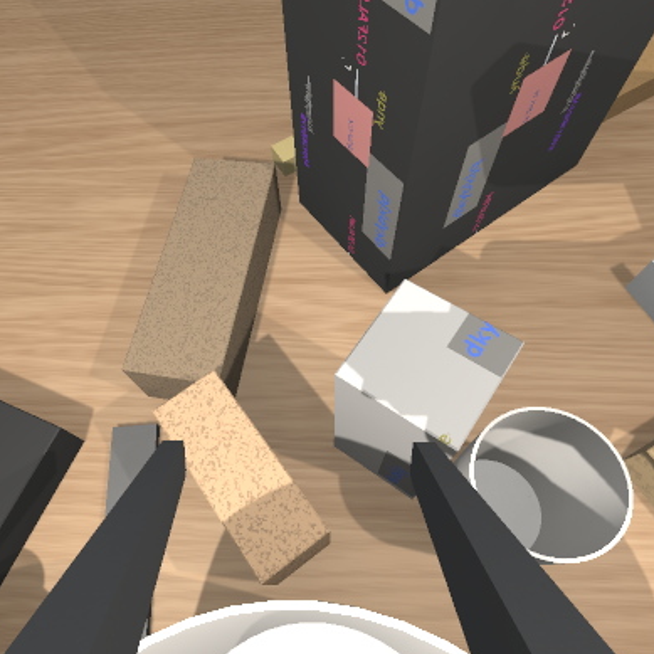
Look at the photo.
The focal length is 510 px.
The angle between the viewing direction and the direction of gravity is 27°.
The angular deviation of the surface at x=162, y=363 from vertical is 90°.
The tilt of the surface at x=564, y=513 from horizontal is 88°.
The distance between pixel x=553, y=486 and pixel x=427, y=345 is 5.0 inches.
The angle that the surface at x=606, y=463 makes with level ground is 90°.
